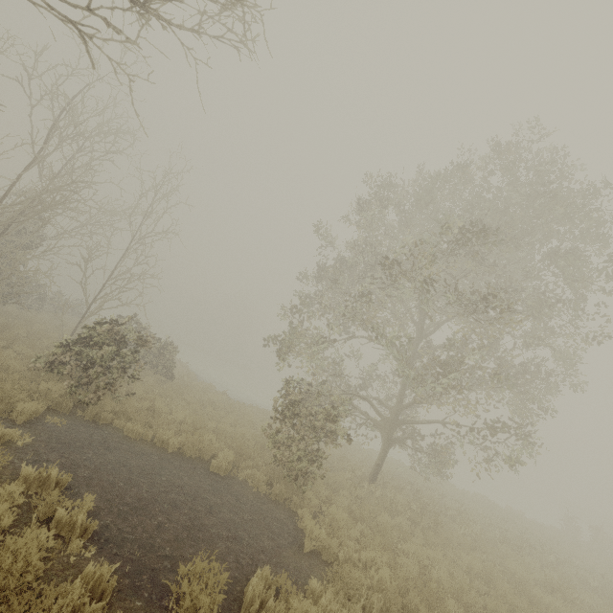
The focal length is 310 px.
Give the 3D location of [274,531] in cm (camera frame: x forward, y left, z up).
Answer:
(694, 73, -509)

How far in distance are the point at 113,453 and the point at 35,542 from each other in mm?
4017

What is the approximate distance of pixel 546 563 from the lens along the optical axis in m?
11.2

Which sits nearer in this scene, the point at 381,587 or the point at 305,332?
the point at 381,587

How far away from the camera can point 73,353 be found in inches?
380

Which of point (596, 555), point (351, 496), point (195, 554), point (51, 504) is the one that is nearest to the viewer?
point (51, 504)

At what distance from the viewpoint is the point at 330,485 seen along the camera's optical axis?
10.7 metres

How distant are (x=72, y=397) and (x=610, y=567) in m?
26.2

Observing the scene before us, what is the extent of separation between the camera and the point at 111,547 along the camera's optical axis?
4598 mm

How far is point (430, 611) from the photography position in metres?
5.80

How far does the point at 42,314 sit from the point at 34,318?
2.60m

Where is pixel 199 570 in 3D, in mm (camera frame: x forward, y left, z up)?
(3992, 1391, -3437)

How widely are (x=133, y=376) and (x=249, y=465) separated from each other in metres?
4.66

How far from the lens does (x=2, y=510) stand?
3766 millimetres

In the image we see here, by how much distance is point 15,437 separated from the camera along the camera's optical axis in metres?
6.25

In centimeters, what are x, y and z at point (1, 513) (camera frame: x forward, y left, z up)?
(405, 403, -274)

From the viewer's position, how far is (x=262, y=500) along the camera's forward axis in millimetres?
8211

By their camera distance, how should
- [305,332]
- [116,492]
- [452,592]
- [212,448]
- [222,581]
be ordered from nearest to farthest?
[222,581] → [116,492] → [452,592] → [212,448] → [305,332]

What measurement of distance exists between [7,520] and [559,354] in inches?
625

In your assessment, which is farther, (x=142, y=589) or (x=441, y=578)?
(x=441, y=578)

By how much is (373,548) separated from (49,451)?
7.32m

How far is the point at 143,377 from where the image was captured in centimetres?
1491
